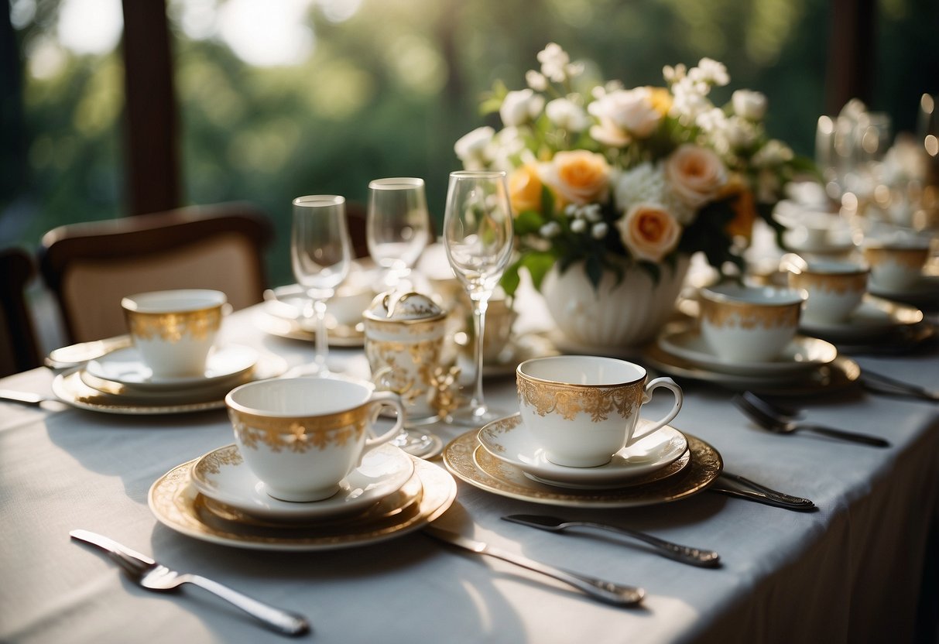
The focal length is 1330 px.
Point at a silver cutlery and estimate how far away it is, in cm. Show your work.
Location: (174, 580)
Opposite edges: (69, 533), (309, 629)
Span in the image = √((309 − 69)² + (629 − 533)²) = 258 px
Actual span ≈ 17.0 cm
Depth = focal length × actual span / span in the image = 1330 × 17.0 / 258 = 87.6 cm
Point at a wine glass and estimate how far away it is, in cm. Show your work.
Location: (477, 258)
Opposite edges: (477, 426), (479, 172)
Span in the image = √((479 − 477)² + (426 − 172)²) = 254 px
Actual span ≈ 22.3 cm
Depth = focal length × actual span / span in the image = 1330 × 22.3 / 254 = 116.8 cm
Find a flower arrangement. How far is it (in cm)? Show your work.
Location: (629, 167)
Opposite edges: (457, 155), (807, 164)
Span in the image = √((807 − 457)² + (164 − 155)²) = 350 px
Actual span ≈ 37.1 cm
Depth = focal length × actual span / span in the image = 1330 × 37.1 / 350 = 141.0 cm
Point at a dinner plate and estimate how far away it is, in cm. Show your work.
Location: (303, 537)
Opposite edges: (155, 517), (452, 503)
Span in the image = √((452 − 155)² + (517 − 503)²) = 297 px
Actual span ≈ 20.8 cm
Depth = focal length × actual span / span in the image = 1330 × 20.8 / 297 = 93.1 cm
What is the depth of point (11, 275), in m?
1.525
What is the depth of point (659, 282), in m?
1.444
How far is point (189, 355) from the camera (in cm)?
126.2
